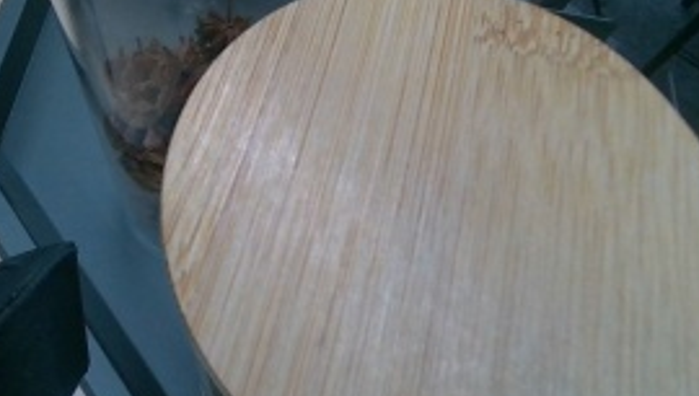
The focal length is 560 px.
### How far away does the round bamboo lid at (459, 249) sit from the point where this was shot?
6.3 cm

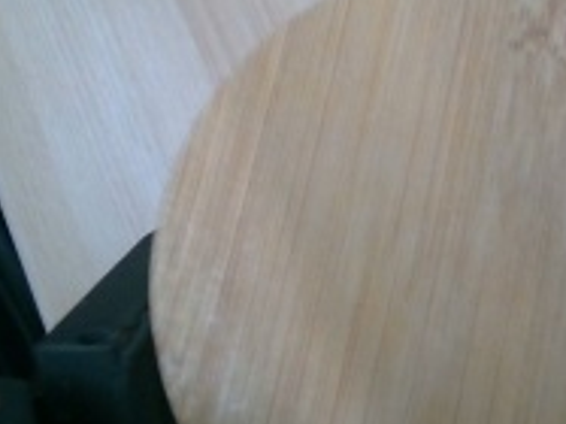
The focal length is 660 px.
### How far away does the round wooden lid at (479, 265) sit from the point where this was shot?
6.3 cm

